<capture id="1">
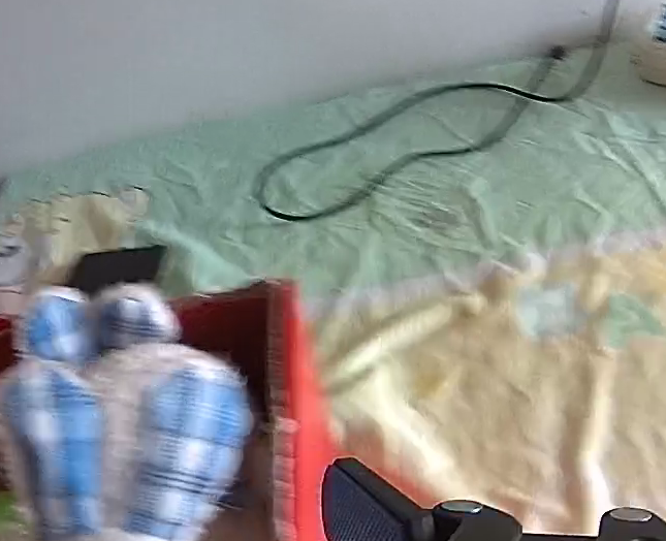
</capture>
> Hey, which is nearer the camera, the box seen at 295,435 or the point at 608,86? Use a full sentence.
Looking at the box seen at 295,435 and the point at 608,86, the camera sits closer to the box seen at 295,435.
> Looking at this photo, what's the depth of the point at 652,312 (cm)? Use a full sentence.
The distance between the lens and the point at 652,312 is 40.8 centimeters.
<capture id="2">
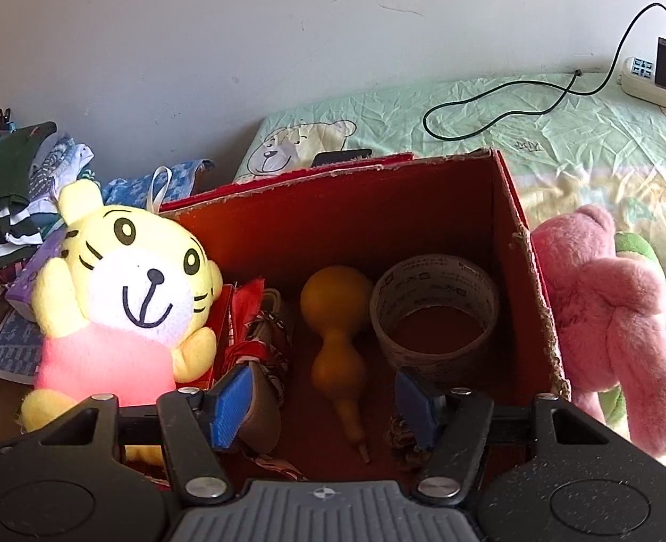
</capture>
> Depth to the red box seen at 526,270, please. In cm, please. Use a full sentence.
Looking through the camera, the red box seen at 526,270 is about 16.5 centimeters away.
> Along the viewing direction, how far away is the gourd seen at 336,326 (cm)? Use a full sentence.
In this image, the depth of the gourd seen at 336,326 is roughly 27.5 centimeters.
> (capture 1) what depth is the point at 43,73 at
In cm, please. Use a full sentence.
The camera sees the point at 43,73 at a depth of 63.3 centimeters.
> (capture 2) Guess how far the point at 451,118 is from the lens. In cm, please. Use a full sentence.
The camera sees the point at 451,118 at a depth of 47.6 centimeters.
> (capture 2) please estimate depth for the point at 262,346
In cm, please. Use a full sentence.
The point at 262,346 sits 26.6 centimeters from the camera.
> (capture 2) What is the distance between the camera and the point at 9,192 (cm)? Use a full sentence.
Looking through the camera, the point at 9,192 is about 46.8 centimeters away.
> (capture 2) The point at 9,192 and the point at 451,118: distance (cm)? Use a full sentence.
In the real scene, the point at 9,192 and the point at 451,118 are separated by 67.5 centimeters, point to point.
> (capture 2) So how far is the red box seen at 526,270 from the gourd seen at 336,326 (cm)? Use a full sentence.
From the red box seen at 526,270 to the gourd seen at 336,326 it is 14.5 centimeters.
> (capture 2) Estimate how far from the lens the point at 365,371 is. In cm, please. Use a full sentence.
The range from the camera to the point at 365,371 is 25.9 centimeters.
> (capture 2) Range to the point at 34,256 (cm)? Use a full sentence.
The point at 34,256 lies at roughly 49.9 centimeters from the camera.
